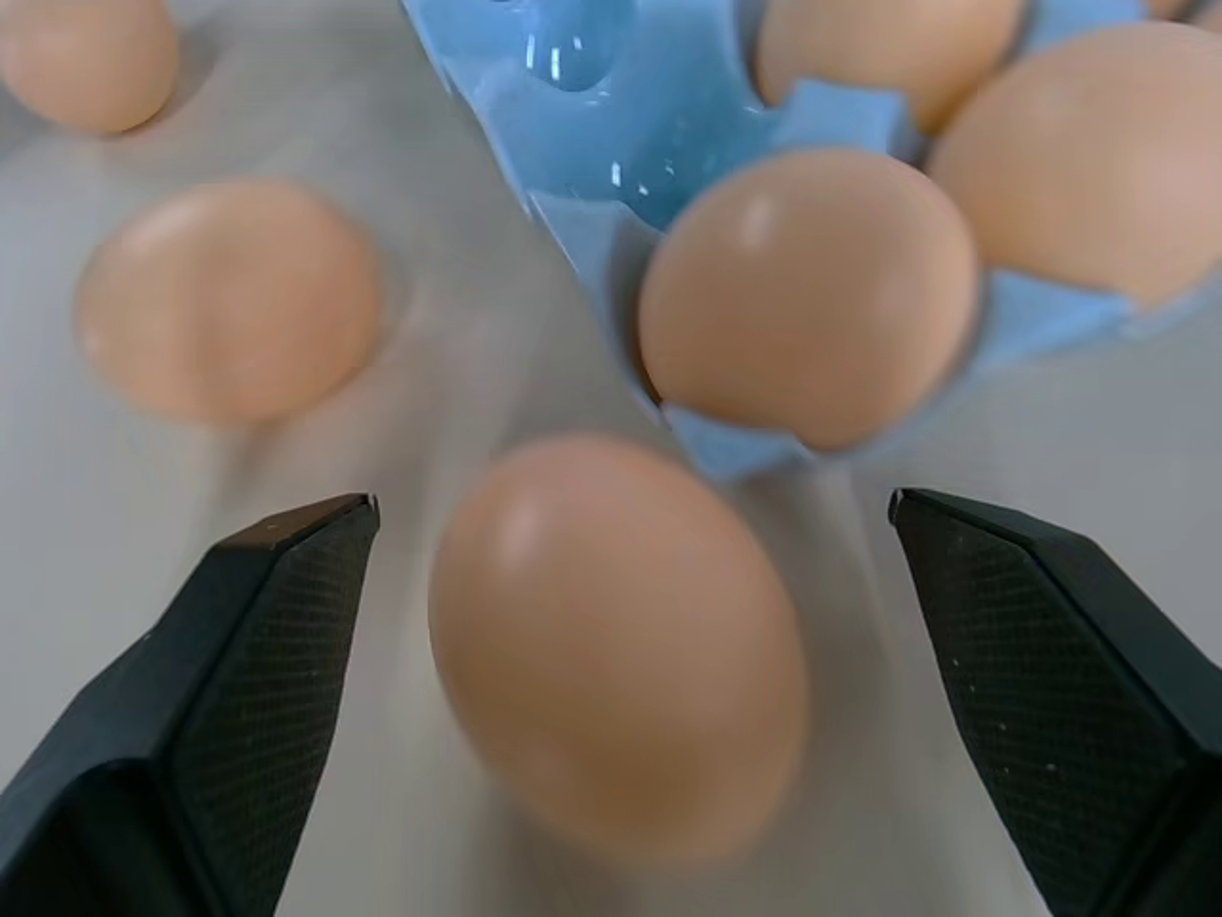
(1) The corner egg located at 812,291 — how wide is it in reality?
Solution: Roughly 3.9 centimeters.
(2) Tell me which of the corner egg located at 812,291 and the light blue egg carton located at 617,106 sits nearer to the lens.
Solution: The corner egg.
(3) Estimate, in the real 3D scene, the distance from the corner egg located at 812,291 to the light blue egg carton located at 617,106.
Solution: Roughly 7.2 centimeters.
